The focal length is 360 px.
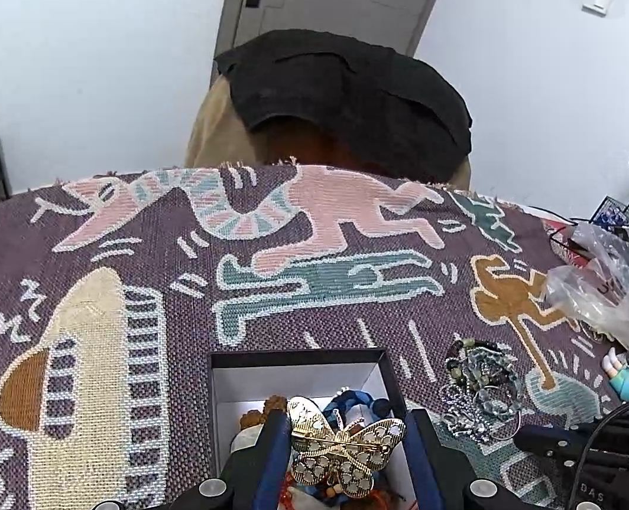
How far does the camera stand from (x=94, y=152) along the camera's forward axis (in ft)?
4.578

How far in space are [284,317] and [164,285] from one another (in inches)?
4.12

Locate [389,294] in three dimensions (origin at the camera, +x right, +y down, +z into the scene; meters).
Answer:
(0.068, 0.035, 0.326)

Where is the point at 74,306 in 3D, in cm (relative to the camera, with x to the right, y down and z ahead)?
(-19.4, 3.1, 24.6)

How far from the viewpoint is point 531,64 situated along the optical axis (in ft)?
3.033

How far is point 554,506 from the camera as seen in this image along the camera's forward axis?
186 mm

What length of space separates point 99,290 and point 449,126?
602mm

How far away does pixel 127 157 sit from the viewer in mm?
1483

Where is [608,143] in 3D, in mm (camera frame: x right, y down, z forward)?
(762, -350, 711)

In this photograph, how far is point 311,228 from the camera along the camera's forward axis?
37.8cm

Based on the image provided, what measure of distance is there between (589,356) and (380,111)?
0.500 meters

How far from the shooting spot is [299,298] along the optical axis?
0.300 meters

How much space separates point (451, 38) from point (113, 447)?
165.8 centimetres

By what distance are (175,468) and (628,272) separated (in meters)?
0.583

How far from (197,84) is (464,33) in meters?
1.098

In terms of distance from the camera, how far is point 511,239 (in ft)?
1.549

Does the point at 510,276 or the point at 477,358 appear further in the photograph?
the point at 510,276

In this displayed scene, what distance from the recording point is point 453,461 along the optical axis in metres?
0.077

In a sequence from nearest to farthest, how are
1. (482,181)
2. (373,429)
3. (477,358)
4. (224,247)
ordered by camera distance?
(373,429)
(477,358)
(224,247)
(482,181)

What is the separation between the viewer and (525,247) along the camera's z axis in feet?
1.540

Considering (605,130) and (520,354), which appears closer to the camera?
(520,354)

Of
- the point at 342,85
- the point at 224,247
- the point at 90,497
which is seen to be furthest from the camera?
the point at 342,85

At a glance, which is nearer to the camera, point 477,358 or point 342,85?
point 477,358
